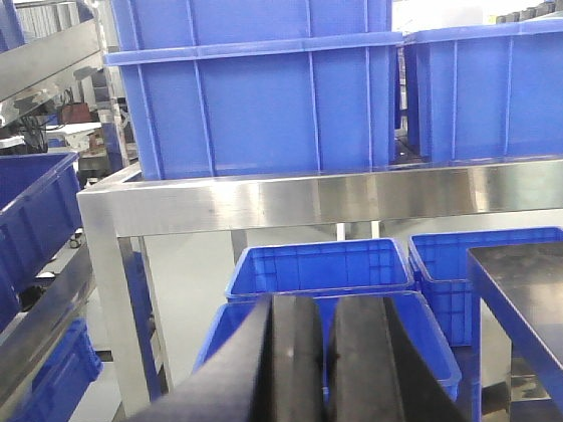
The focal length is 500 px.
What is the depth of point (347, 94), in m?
0.591
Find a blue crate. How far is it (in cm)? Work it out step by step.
Position in the image: (304, 104)
Opposite edges: (131, 120), (393, 100)
Apparent size = √((393 - 131)² + (120 - 100)²) = 263 px
Physical size ≈ 32.3 cm
Depth = focal length × physical size / apparent size = 500 × 32.3 / 263 = 61.4 cm
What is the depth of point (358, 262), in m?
1.410
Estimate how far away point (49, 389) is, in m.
1.074
